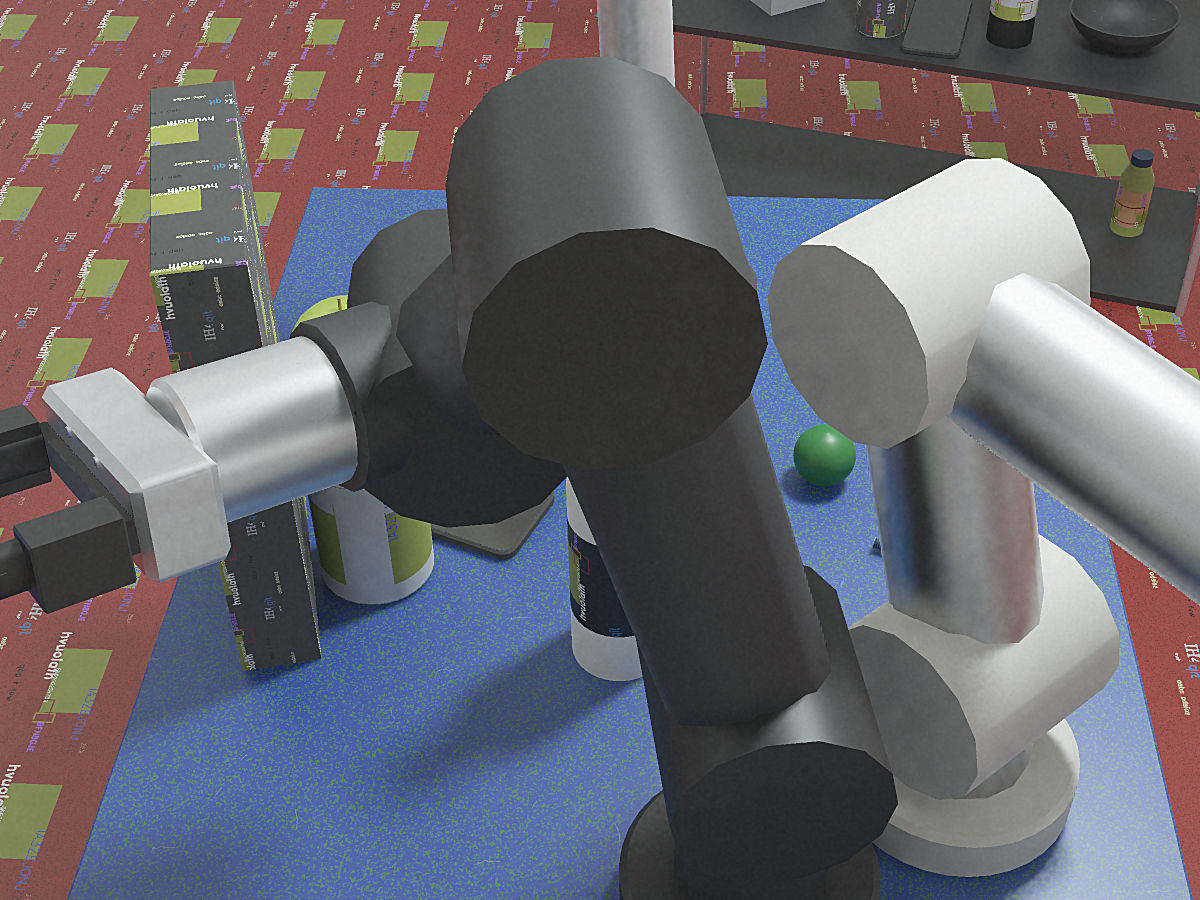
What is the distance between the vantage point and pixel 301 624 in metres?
1.024

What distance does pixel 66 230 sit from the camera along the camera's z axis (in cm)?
249.7

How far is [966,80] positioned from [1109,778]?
2012mm

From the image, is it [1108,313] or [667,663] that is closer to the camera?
[667,663]

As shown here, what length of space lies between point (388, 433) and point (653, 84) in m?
0.210

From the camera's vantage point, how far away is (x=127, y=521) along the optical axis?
0.672 metres

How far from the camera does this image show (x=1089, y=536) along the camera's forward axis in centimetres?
111.9

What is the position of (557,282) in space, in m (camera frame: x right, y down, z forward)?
(-0.014, -0.055, 0.553)

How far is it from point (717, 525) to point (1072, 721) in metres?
0.434

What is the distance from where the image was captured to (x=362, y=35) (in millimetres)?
2936

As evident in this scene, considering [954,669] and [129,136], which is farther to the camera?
[129,136]

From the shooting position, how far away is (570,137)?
0.585 m

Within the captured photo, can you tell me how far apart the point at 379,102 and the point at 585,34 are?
0.405 meters

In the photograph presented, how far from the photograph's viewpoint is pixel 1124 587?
1.922 meters

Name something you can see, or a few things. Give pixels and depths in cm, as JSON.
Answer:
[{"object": "ball", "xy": [824, 456], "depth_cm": 113.0}]

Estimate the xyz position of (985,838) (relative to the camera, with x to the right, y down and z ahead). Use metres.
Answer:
(0.207, 0.209, 0.901)

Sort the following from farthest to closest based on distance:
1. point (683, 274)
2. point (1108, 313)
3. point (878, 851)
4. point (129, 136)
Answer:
point (129, 136)
point (1108, 313)
point (878, 851)
point (683, 274)

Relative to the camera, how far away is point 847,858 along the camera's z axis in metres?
0.794
